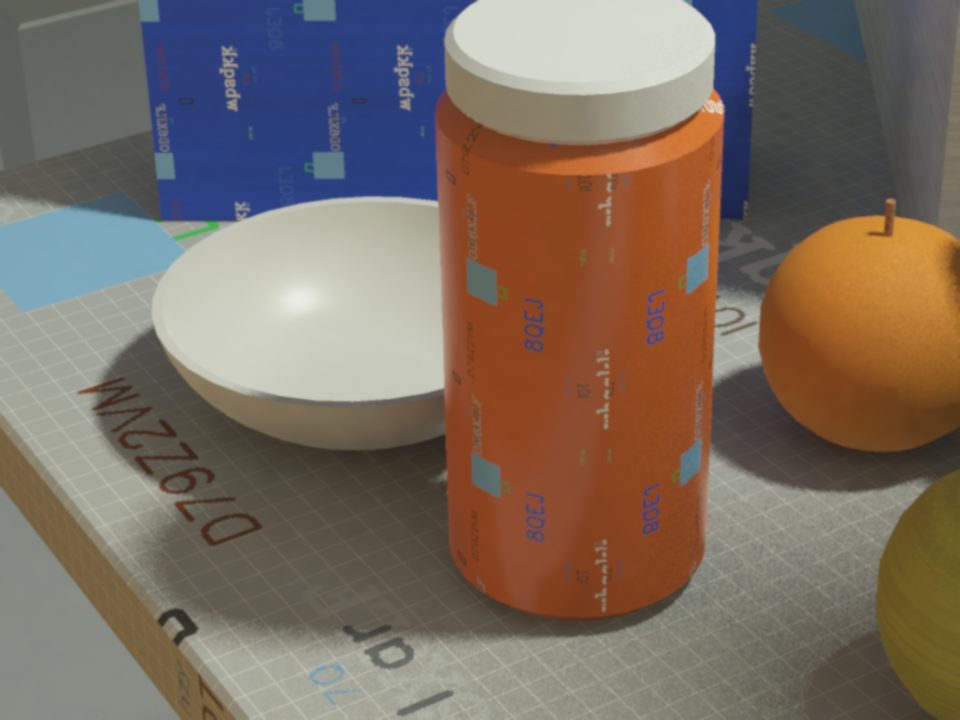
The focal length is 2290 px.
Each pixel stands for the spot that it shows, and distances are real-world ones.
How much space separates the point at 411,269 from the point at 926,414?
0.557 ft

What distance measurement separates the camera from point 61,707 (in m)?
1.96

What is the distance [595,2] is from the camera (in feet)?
1.74

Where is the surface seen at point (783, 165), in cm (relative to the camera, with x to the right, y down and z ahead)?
(10.3, -6.6, 78.0)

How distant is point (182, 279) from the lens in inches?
26.02

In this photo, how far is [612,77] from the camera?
1.621 ft

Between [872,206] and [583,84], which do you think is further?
[872,206]

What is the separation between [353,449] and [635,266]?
0.448 feet

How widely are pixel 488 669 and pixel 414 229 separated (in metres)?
0.18

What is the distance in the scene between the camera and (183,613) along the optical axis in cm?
57.7

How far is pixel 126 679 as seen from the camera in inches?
78.27

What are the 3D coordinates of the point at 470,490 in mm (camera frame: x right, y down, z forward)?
(-2, 32, 560)

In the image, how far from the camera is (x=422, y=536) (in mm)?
603

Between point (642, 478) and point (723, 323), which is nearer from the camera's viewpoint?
point (642, 478)

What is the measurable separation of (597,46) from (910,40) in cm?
25.3

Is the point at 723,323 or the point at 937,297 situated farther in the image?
the point at 723,323

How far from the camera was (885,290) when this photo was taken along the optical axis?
1.958ft
